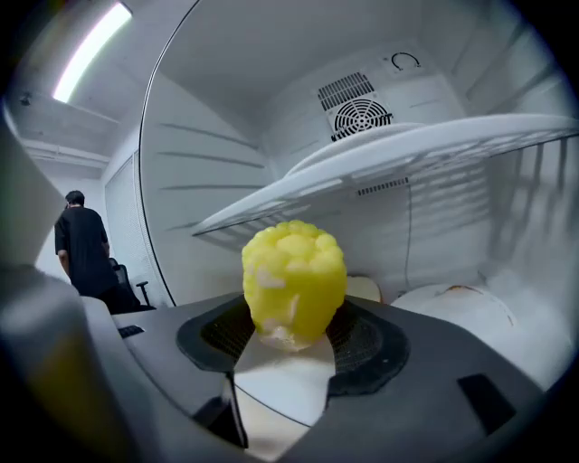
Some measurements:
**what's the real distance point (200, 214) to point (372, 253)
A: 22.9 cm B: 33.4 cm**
A

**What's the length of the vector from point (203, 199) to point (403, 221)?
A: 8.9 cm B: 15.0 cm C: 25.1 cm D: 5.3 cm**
C

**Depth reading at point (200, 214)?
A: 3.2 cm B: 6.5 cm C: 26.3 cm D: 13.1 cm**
D

